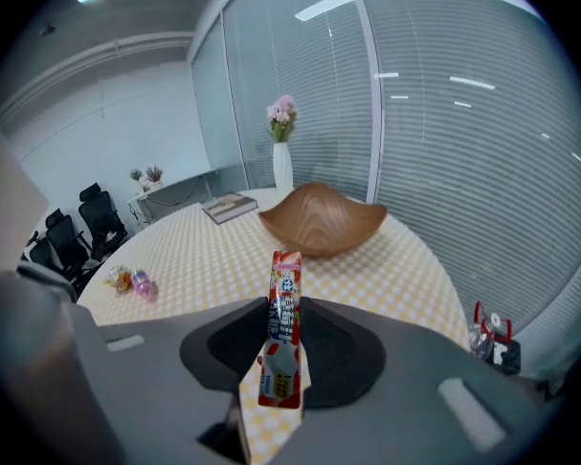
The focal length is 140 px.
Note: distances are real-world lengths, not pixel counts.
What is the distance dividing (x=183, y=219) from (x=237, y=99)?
1.039 m

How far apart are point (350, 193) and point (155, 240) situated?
83.8 cm

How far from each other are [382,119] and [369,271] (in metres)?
0.552

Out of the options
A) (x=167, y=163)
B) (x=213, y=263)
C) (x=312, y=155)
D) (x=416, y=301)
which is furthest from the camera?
(x=167, y=163)

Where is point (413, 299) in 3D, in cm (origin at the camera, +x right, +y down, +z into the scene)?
(18.9, 10.4, 17.1)

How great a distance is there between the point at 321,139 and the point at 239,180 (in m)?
0.995

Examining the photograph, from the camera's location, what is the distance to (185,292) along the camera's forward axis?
0.740ft

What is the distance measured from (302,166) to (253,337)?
84.2cm

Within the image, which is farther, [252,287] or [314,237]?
[314,237]

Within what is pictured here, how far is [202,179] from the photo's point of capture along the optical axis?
71.30 inches

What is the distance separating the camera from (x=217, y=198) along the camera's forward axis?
57.0 centimetres

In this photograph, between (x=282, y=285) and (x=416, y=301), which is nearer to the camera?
(x=282, y=285)

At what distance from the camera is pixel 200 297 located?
0.218 meters

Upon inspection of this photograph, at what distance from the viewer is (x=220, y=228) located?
416mm

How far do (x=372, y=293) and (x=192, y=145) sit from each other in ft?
7.831

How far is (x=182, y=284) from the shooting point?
0.788ft

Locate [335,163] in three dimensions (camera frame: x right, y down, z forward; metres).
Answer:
(0.219, -0.335, 0.644)

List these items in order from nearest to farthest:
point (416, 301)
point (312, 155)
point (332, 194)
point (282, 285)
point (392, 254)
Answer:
point (282, 285) < point (416, 301) < point (392, 254) < point (332, 194) < point (312, 155)

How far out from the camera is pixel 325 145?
631 millimetres

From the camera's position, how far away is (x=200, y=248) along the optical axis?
33.7cm

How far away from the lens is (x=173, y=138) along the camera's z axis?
1387mm

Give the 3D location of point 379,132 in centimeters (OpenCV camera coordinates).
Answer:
(33.6, -37.4, 42.8)
